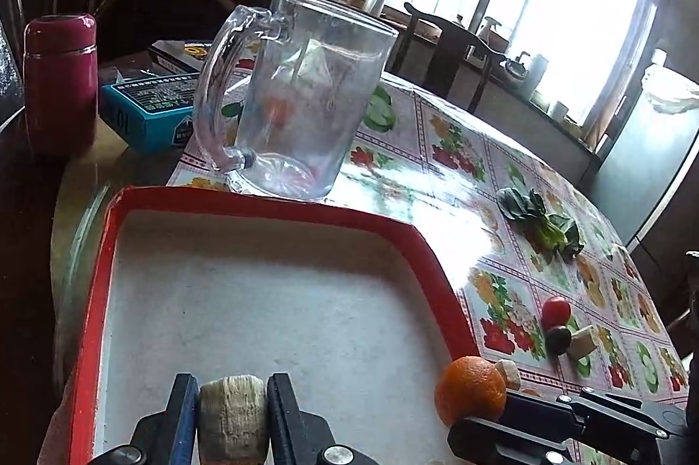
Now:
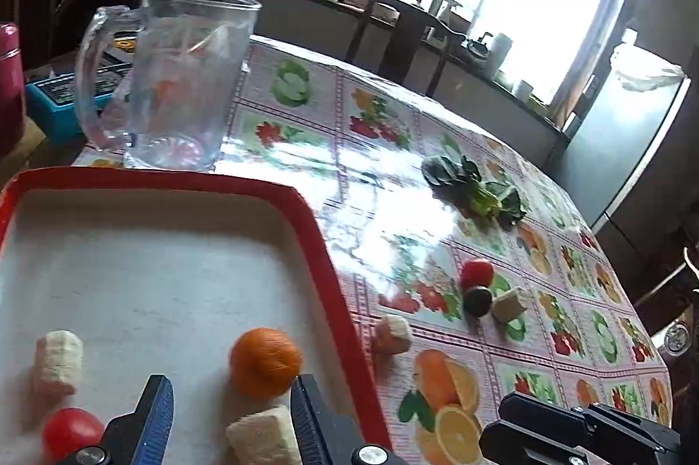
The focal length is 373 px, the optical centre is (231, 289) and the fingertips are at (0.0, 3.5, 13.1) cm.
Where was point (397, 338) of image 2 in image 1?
[511, 383]
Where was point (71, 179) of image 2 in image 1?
[183, 201]
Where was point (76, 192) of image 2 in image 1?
[187, 216]
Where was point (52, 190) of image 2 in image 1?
[161, 212]
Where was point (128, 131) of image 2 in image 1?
[242, 150]
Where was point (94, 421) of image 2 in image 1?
out of view
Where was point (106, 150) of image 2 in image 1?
[219, 169]
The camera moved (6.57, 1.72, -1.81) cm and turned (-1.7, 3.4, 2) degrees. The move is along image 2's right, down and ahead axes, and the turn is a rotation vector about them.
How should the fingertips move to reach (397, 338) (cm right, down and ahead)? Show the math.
In image 1: (511, 383)
Lens distortion: too large to triangulate
Depth ≈ 21.5 cm
Right of the camera ≈ 10.4 cm
Down from the camera ≈ 3.1 cm
Offset = (right, down, depth) − fingertips = (10.4, 3.1, 21.5) − (0.0, 3.5, 13.1) = (10.4, -0.4, 8.4) cm
Between the fingers? no
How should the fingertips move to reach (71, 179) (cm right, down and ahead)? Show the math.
In image 1: (183, 201)
Lens distortion: too large to triangulate
Depth ≈ 23.2 cm
Right of the camera ≈ -10.9 cm
Down from the camera ≈ -7.6 cm
Offset = (right, down, depth) − fingertips = (-10.9, -7.6, 23.2) − (0.0, 3.5, 13.1) = (-10.9, -11.1, 10.1) cm
Between the fingers? no
